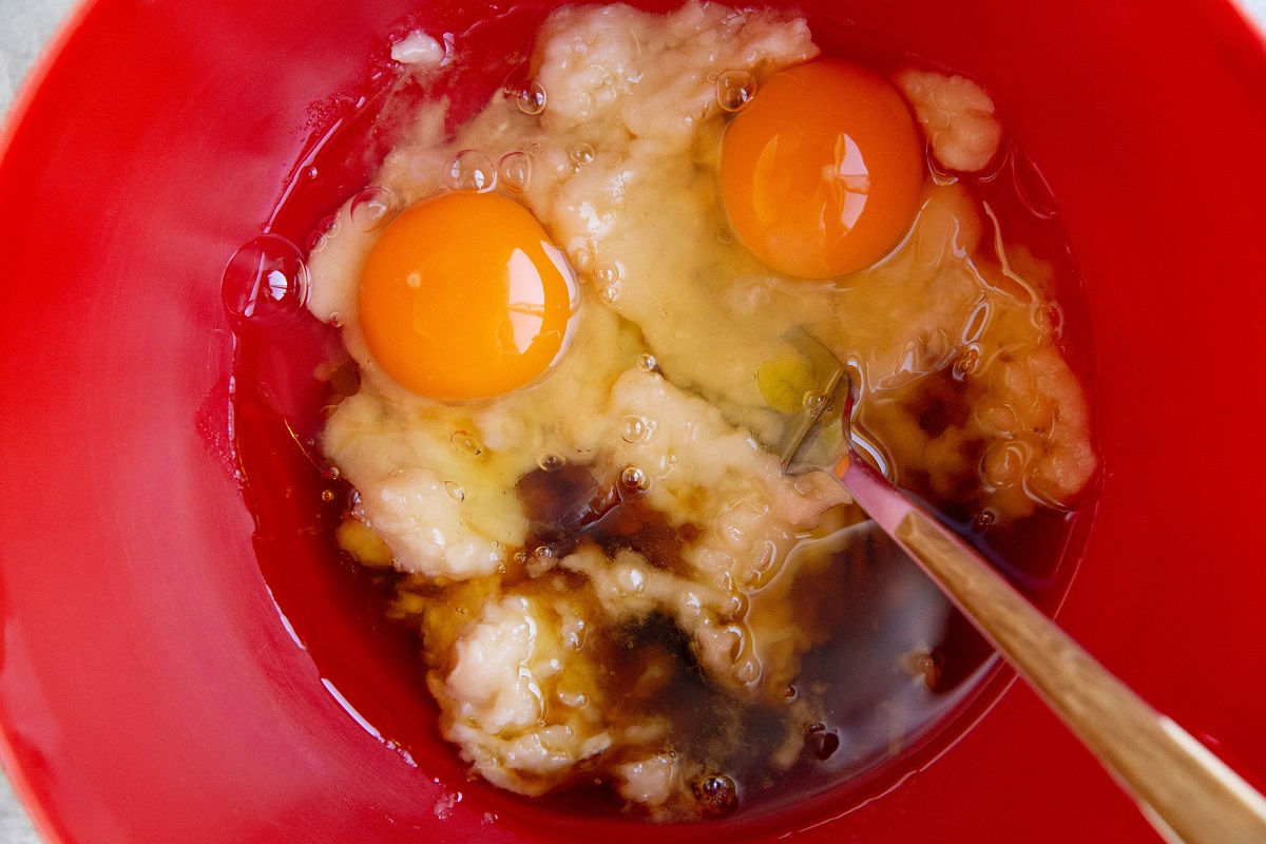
Grasp planning: width of the air bubble located at <265, 281>? [inches]
about 0.7 inches
Camera distance of the air bubble located at <265, 281>? [inches]
about 7.7 inches
